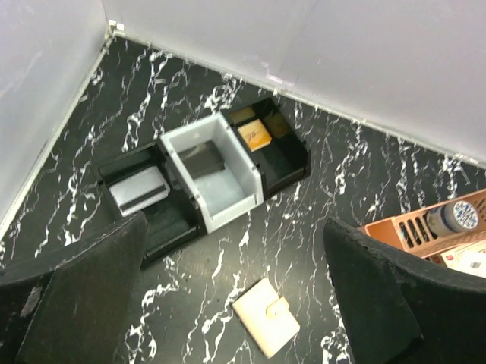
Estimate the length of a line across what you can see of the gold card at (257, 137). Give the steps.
Actual size ≈ 6.1 cm
Edge pixels: (248, 123), (263, 147)
Size in pixels = sqrt((263 - 248)^2 + (147 - 123)^2) = 28 px
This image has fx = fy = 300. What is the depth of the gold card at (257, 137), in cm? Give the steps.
Distance from the camera = focal length * actual size / size in pixels = 300 * 6.1 / 28 = 65.4 cm
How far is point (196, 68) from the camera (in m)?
0.667
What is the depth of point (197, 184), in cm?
57.0
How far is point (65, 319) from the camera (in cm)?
8.0
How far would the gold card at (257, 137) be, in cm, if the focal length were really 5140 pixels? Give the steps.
Distance from the camera = focal length * actual size / size in pixels = 5140 * 6.1 / 28 = 1119.8 cm
